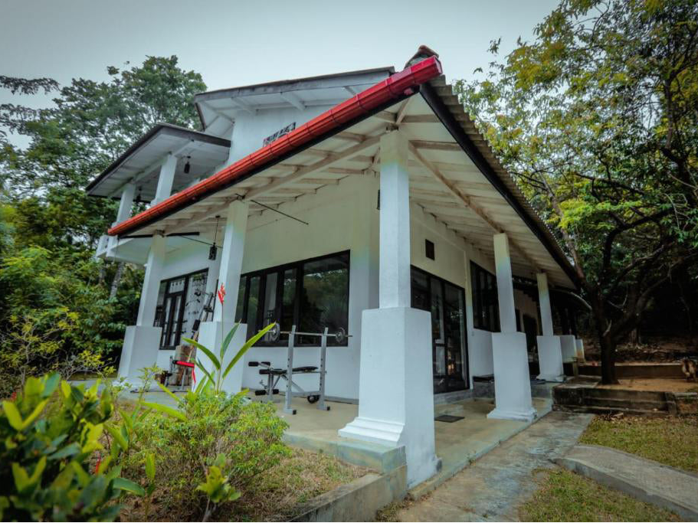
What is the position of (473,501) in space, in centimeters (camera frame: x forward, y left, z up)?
(270, -99, -190)

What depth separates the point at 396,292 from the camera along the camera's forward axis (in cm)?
313

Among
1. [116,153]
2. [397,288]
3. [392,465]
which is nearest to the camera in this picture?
[392,465]

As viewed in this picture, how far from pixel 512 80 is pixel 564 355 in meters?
8.47

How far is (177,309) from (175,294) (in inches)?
21.7

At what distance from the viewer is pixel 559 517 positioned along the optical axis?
2.44 m

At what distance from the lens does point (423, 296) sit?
21.1 feet

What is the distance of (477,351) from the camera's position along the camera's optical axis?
26.0ft

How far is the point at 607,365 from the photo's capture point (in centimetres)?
698

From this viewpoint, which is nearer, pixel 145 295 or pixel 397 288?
pixel 397 288

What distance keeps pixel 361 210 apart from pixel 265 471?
14.5 ft

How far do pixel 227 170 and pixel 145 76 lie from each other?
71.4 feet

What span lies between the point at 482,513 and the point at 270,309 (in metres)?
5.44

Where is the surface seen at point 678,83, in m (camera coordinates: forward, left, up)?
(6.25, -6.24, 3.37)

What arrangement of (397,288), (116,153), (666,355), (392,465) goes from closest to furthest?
(392,465) < (397,288) < (666,355) < (116,153)

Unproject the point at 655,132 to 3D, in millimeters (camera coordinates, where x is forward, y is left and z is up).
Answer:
(6768, -6274, 2650)

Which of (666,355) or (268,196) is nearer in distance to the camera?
(268,196)

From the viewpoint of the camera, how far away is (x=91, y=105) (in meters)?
20.0

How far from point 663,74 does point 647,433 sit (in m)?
6.51

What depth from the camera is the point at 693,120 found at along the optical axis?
22.8 ft

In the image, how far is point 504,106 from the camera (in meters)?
9.66

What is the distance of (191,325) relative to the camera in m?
9.59

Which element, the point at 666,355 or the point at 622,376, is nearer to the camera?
the point at 622,376
